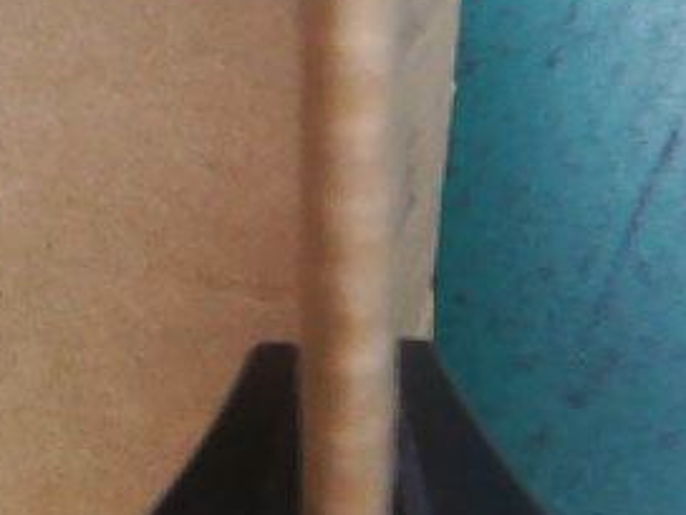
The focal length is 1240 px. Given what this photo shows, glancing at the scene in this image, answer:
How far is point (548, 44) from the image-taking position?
23.1 cm

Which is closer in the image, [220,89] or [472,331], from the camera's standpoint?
[220,89]

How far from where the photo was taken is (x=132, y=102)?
0.175 metres

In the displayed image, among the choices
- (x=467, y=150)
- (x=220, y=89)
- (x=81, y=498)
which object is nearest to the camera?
(x=220, y=89)

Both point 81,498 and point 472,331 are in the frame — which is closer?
point 81,498

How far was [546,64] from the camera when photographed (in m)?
0.231

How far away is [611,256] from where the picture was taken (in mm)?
229

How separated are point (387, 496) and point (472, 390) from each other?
145mm

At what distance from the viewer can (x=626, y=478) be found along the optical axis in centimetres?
23.0

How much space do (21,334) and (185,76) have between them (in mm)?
49

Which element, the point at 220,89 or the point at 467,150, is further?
the point at 467,150

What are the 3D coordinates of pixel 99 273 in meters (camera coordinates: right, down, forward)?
(-0.036, 0.002, 0.186)

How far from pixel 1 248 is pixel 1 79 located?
2.6cm

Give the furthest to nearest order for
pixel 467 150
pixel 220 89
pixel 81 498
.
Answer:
pixel 467 150 > pixel 81 498 > pixel 220 89

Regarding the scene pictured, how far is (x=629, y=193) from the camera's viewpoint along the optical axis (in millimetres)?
228

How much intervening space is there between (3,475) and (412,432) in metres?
0.118

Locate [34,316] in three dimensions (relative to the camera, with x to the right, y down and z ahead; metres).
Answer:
(-0.047, 0.009, 0.190)

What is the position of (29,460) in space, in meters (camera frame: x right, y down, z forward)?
(-0.049, 0.031, 0.200)

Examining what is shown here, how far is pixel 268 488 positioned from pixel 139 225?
3.73 inches

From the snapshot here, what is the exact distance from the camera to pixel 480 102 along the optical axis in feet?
0.770

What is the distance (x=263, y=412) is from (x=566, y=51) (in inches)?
5.67

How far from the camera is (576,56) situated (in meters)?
0.230

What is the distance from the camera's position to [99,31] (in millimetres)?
172
